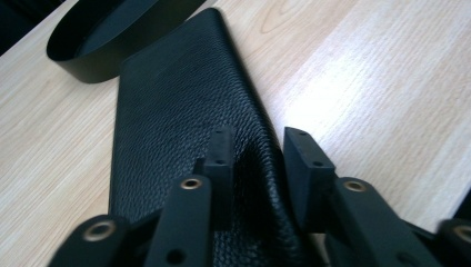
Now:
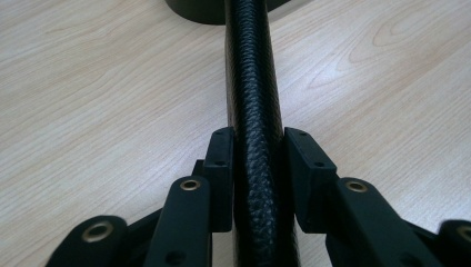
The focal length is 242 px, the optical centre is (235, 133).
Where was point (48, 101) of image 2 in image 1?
out of view
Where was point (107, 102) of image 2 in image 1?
[9, 194]
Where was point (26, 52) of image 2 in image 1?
out of view
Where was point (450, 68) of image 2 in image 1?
[354, 22]
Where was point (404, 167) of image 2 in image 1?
hidden
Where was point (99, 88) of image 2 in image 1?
[6, 180]
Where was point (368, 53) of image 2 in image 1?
[256, 45]
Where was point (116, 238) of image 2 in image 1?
on the gripper
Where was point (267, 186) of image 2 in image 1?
moved
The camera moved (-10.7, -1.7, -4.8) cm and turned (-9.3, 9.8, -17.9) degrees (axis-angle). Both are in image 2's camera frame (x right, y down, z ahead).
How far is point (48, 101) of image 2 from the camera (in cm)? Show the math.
Match in image 1: out of view, so can't triangulate
Depth by eye ≈ 21.8 cm
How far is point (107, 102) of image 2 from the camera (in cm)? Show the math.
Match in image 1: (9, 194)
Lens distortion: small
Without the rotation = (9, 194) rotated by (9.3, -9.8, 17.9) degrees = (-86, 69)
Disparity in x = -86 - 107 = -193 px
Pixels from centre = -86 - 235 = -321 px
Depth = (focal length × move right - pixels from centre × move ahead) / disparity = (242 × (-10.7) - (-321) × (-4.8)) / (-193) = (-2589.4 - 1540.8) / (-193) = -4130.2 / (-193) = 21.4 cm
